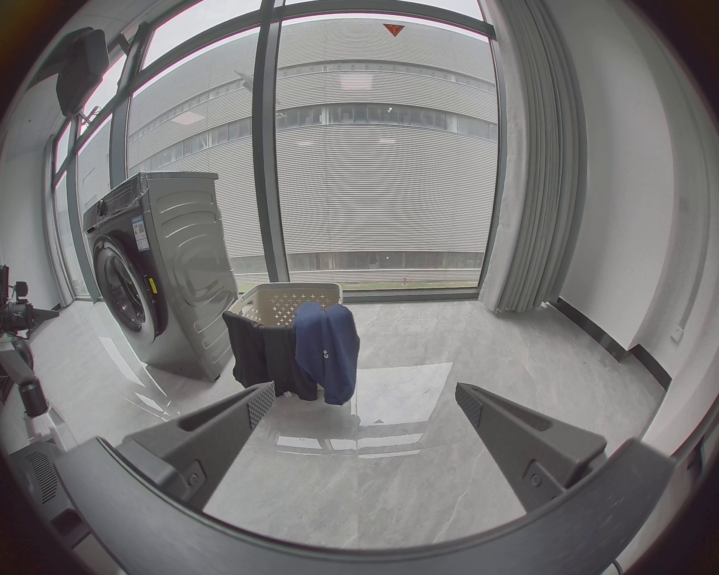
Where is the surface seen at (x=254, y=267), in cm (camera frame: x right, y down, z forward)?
(-73.3, -13.6, 125.1)

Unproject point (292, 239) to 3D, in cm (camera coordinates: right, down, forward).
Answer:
(-43.3, -31.0, 120.2)

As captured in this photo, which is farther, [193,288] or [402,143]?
[402,143]

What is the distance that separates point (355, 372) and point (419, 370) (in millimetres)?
341

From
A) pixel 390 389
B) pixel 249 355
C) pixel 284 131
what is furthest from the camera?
pixel 284 131

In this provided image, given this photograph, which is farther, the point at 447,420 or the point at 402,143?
the point at 402,143

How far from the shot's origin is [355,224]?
117.8 centimetres

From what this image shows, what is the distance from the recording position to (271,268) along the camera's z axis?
1111 mm

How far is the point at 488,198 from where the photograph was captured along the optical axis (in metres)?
1.110

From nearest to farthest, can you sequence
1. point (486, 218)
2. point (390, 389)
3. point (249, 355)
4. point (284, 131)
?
point (249, 355) < point (390, 389) < point (284, 131) < point (486, 218)

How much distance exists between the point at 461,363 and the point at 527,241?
82.0 centimetres

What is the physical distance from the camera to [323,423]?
0.572m

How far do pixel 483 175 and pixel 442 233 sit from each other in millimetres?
493

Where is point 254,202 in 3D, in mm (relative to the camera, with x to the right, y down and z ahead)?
(-650, -524, 1058)

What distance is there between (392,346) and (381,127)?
1211mm

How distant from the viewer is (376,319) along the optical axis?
3.740 feet

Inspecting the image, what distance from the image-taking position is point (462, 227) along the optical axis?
120.0 centimetres

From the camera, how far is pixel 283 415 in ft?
1.927

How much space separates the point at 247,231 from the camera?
1138mm

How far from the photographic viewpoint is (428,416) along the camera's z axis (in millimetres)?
582

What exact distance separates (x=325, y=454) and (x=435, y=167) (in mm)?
1471

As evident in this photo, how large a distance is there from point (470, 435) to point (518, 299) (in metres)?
0.975

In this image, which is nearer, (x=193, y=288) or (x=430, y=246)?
(x=193, y=288)
